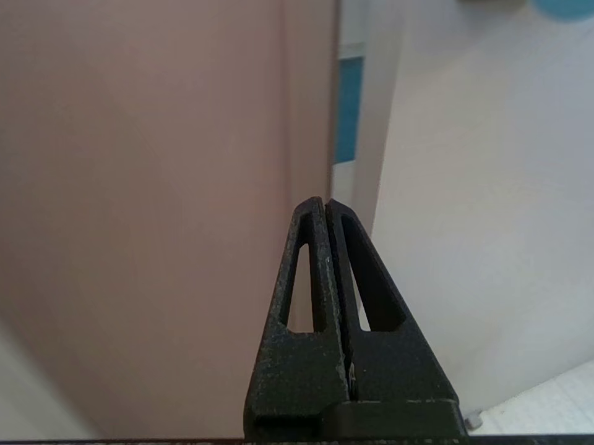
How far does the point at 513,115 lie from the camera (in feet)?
1.055

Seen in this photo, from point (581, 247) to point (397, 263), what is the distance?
1.031 feet

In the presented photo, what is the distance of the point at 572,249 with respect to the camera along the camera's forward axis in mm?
529

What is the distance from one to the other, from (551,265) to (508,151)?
0.272 m

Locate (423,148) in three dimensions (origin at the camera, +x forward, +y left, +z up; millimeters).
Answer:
(305, -95, 56)

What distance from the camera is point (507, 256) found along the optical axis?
474mm

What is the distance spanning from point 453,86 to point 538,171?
17.2cm

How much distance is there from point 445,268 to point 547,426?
27.25 inches

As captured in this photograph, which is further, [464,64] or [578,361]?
[578,361]

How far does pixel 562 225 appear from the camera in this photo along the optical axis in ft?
1.573

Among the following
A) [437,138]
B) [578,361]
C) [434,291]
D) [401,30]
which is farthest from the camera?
[578,361]

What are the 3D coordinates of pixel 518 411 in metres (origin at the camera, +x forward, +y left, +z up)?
(0.868, -0.481, -0.412)

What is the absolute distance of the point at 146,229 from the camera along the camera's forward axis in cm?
33.6

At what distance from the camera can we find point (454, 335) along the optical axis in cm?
56.2

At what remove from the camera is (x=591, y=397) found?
891mm

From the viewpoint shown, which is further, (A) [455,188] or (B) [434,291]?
(B) [434,291]

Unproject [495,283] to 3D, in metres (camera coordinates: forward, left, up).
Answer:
(0.507, -0.251, -0.077)

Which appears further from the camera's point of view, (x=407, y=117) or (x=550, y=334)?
(x=550, y=334)

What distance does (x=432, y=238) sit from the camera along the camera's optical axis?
15.42 inches

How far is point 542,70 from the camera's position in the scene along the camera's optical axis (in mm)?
300

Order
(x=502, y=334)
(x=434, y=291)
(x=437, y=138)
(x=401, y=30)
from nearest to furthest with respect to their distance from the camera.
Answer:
(x=401, y=30), (x=437, y=138), (x=434, y=291), (x=502, y=334)

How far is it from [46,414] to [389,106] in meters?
0.397

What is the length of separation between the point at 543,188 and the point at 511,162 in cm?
7.9
